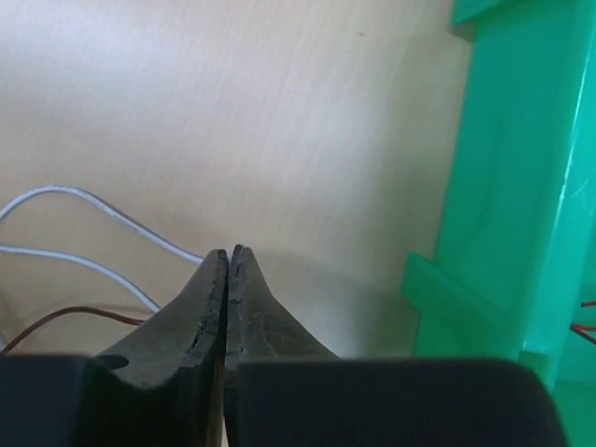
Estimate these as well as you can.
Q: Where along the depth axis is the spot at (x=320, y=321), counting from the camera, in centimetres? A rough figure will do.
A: 19 cm.
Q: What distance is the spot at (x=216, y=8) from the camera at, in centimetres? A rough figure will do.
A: 17 cm.
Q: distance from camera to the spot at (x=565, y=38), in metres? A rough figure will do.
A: 0.12 m.
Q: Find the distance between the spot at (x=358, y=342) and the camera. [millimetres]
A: 192 mm.
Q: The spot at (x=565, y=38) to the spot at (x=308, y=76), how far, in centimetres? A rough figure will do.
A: 8 cm.
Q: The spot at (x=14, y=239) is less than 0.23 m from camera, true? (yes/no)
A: Yes.
